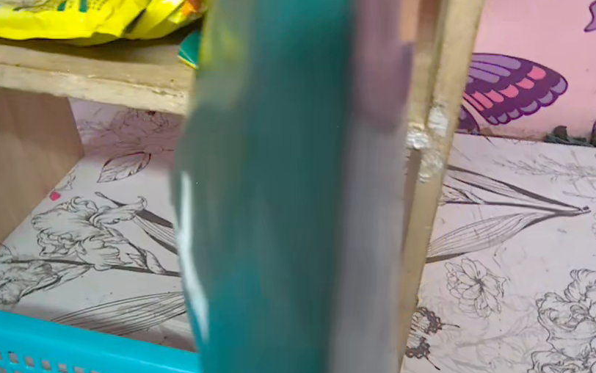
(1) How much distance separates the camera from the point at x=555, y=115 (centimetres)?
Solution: From where the picture was taken, the point at x=555, y=115 is about 63.2 centimetres away.
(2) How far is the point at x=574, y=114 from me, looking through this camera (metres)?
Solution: Relative to the camera, the point at x=574, y=114 sits at a depth of 0.628 metres.
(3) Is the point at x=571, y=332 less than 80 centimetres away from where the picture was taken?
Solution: yes
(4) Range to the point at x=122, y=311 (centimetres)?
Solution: The depth of the point at x=122, y=311 is 42.7 centimetres.
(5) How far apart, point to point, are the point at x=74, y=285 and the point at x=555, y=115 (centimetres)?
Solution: Measured point to point, the point at x=74, y=285 and the point at x=555, y=115 are 59.0 centimetres apart.
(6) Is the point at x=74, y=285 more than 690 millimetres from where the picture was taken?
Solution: no
